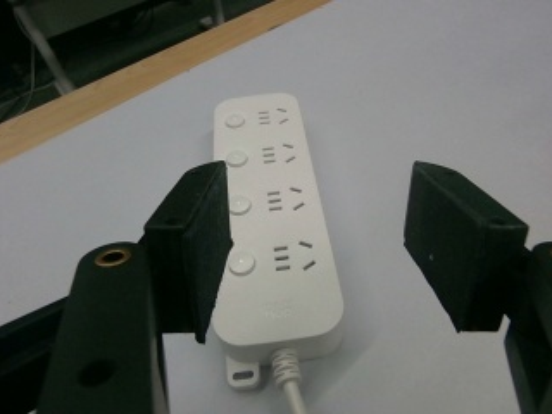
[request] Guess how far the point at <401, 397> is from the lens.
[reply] 0.186 m.
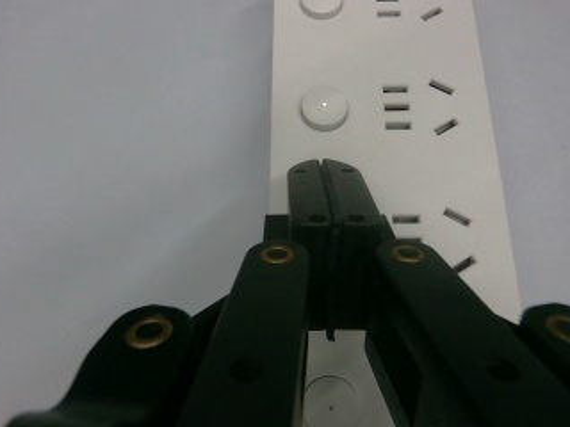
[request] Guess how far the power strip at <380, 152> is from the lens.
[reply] 0.117 m.
